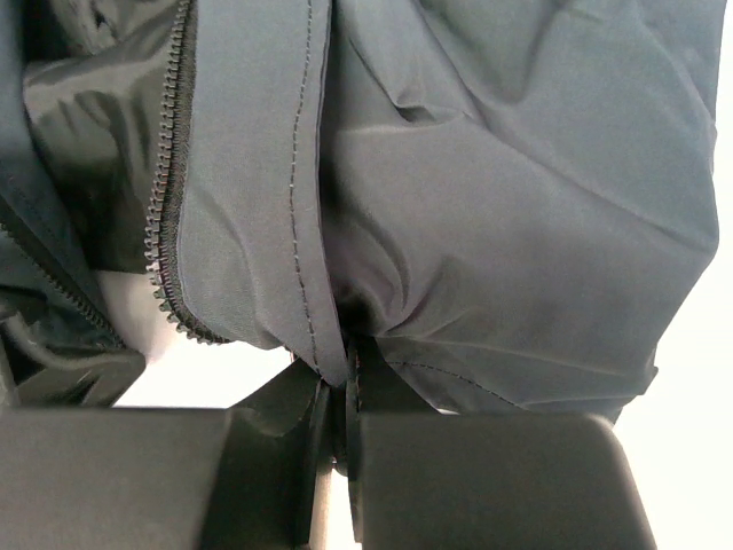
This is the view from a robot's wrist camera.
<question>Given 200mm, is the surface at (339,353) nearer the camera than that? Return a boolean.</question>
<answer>true</answer>
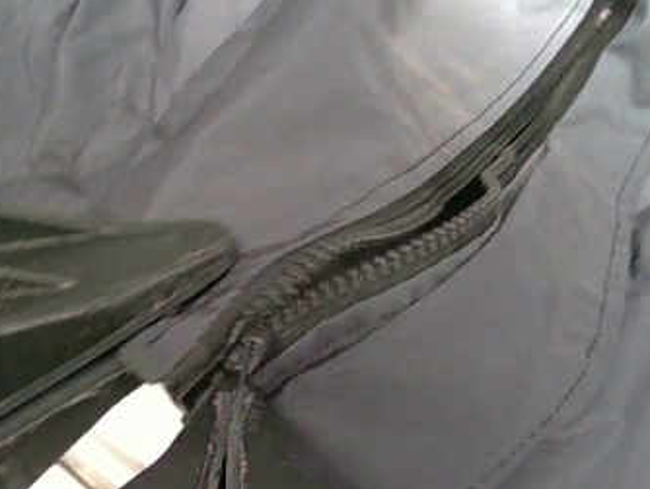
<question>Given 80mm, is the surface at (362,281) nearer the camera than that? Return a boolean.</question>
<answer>false</answer>
